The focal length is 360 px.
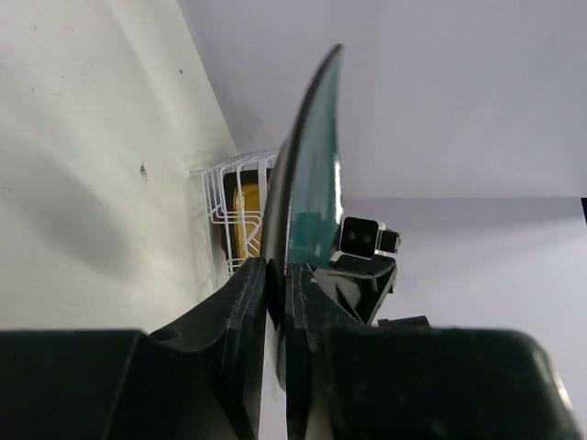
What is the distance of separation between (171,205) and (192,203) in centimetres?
7.1

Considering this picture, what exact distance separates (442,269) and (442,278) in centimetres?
2.3

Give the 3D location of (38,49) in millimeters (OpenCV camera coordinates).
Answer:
(-171, -120, 241)

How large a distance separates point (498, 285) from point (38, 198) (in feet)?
3.45

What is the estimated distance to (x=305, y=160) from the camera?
0.540 ft

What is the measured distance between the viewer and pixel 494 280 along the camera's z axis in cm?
97.2

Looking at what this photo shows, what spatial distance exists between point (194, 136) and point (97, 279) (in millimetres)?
287

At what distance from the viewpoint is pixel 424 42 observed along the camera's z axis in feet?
1.91

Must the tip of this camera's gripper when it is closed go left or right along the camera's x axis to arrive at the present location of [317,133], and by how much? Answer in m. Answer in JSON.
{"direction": "right", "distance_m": 0.019}

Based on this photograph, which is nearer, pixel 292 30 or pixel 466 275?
pixel 292 30

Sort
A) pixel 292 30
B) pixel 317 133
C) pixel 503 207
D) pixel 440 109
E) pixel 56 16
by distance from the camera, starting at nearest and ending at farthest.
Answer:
pixel 317 133
pixel 56 16
pixel 292 30
pixel 440 109
pixel 503 207

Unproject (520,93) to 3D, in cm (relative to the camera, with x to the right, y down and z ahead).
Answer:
(43.8, -25.4, 67.4)

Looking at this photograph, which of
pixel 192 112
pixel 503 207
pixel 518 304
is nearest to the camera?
pixel 192 112

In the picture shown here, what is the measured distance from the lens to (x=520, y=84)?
655 millimetres

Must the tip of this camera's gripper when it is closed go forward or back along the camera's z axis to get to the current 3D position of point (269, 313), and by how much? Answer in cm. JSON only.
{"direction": "back", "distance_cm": 1.9}

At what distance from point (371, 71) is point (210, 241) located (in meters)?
0.41

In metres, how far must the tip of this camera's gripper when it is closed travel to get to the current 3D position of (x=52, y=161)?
0.20

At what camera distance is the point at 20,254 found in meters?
0.22

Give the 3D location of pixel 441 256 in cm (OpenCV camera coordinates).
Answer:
(42.5, 8.5, 100.3)

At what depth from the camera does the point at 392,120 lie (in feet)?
2.48

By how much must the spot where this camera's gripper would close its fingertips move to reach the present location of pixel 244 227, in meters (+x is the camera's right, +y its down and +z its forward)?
(-0.068, -0.014, 0.428)

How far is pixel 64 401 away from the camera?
29 mm

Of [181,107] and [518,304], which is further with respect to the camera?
[518,304]

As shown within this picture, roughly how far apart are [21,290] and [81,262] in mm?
57

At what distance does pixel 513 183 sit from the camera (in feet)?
3.19

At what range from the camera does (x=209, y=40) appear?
22.82 inches

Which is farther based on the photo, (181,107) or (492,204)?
(492,204)
